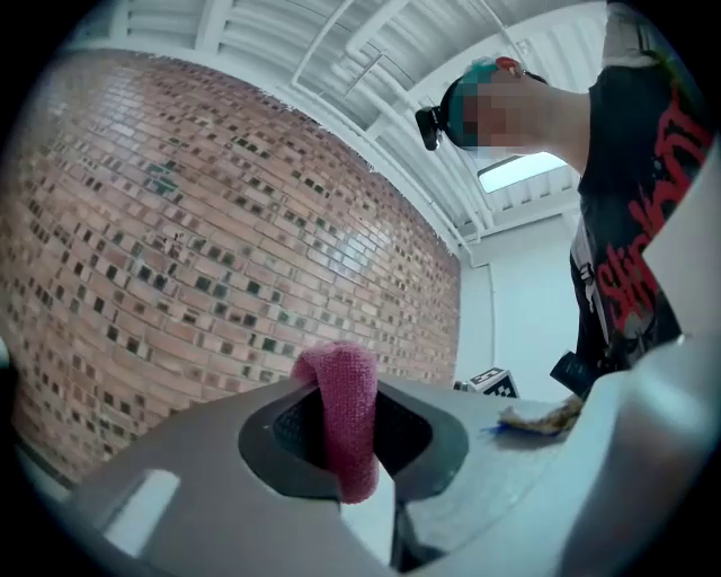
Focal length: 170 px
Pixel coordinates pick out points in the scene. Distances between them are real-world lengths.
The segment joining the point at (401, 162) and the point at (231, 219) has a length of 162 cm.
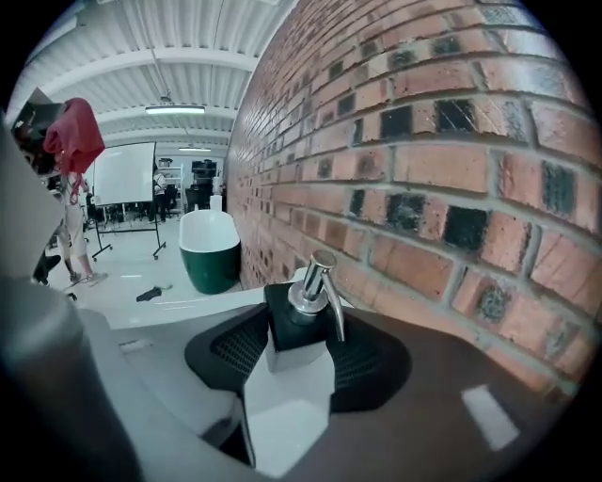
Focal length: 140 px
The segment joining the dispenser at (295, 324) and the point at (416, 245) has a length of 16 cm.
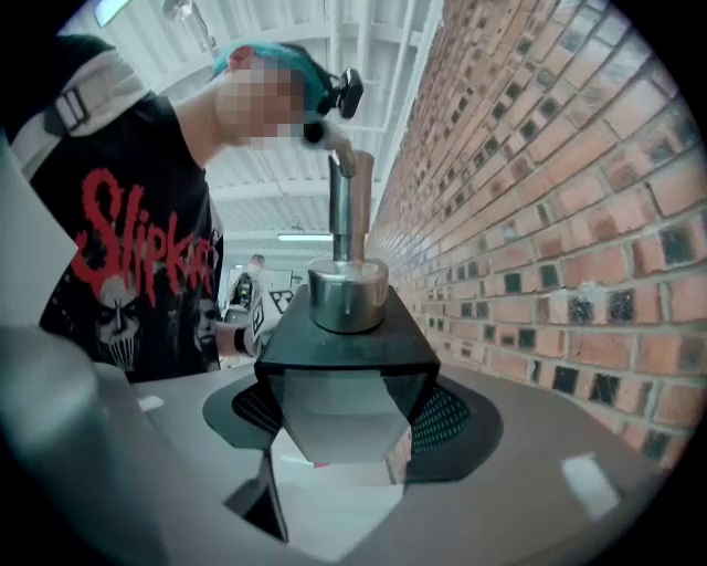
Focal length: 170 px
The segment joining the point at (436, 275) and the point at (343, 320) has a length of 64 cm.
